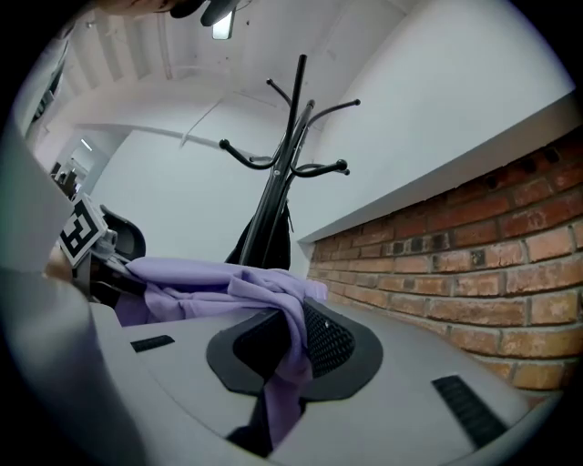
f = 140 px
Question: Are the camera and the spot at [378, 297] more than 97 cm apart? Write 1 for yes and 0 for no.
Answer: 0

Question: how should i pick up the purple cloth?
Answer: pinch a loose fold and lift gently

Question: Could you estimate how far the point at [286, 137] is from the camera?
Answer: 24.7 cm

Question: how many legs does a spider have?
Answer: a spider has eight legs.

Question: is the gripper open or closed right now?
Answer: it's hard to tell from this view, since the purple cloth covers part of the gripper.

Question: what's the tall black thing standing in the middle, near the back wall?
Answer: a coat stand

